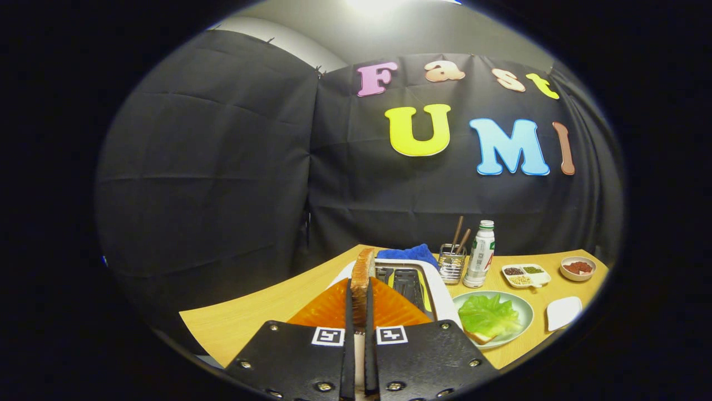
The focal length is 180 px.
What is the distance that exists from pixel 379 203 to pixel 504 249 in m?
0.642

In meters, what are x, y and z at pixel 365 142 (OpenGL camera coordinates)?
(0.022, 0.384, -0.879)

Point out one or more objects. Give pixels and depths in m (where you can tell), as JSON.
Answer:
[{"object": "leafy greens", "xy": [486, 314], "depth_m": 0.218}, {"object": "bottle", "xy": [481, 254], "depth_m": 0.368}, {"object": "table", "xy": [267, 312], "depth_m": 0.298}, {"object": "toaster", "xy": [414, 284]}, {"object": "orange dish", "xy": [325, 309], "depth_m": 0.089}, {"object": "green plate", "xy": [523, 317]}]

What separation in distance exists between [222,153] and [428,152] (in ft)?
2.953

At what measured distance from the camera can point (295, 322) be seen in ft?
0.240

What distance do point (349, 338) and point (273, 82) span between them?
118.7 cm

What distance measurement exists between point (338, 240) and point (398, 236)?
0.347 meters

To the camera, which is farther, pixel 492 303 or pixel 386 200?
pixel 386 200

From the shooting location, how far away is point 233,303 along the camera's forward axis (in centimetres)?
29.7

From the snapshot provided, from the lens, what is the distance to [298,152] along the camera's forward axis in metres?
0.968

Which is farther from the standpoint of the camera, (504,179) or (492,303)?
(504,179)

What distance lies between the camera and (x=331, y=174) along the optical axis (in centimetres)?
98.6

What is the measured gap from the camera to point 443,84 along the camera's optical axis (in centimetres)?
66.4

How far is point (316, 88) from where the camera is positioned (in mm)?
986

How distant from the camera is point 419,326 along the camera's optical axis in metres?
0.064

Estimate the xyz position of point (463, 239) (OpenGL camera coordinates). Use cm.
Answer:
(30.9, -10.9, -48.2)

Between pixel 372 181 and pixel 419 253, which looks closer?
pixel 419 253

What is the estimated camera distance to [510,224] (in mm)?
562
